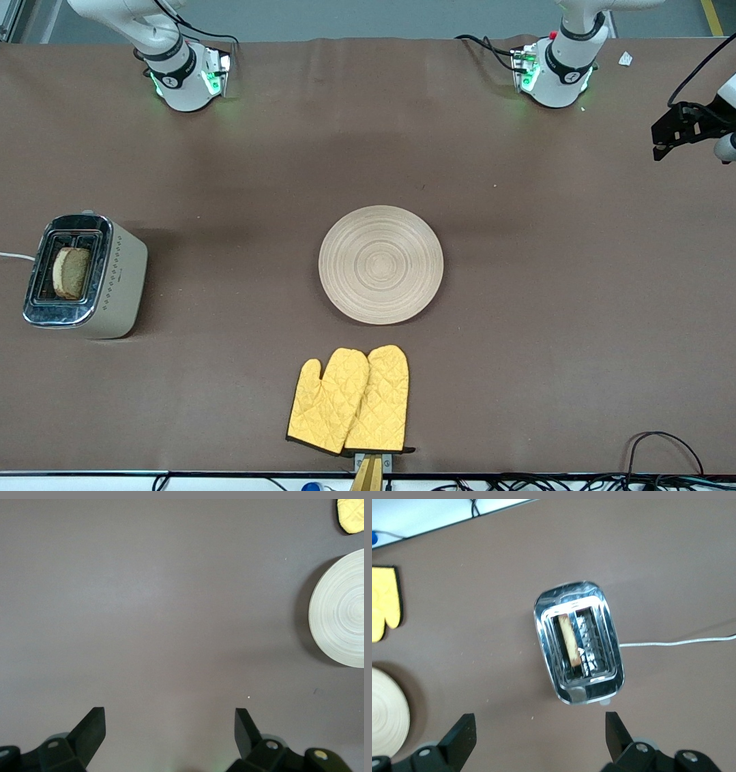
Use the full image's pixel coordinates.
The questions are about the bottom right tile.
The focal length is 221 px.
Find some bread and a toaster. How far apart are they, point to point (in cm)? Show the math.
Bread: at (568, 642), depth ≈ 45.3 cm
Toaster: at (579, 649), depth ≈ 45.2 cm
Difference in the image plane ≈ 2.8 cm
Depth difference = 45.3 − 45.2 = 0.1 cm
Total distance = √(difference in the image plane² + depth difference²) = √(2.8² + 0.1²) = 2.8 cm
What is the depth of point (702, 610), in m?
0.597
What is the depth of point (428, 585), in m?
0.643
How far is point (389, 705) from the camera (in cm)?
62.2
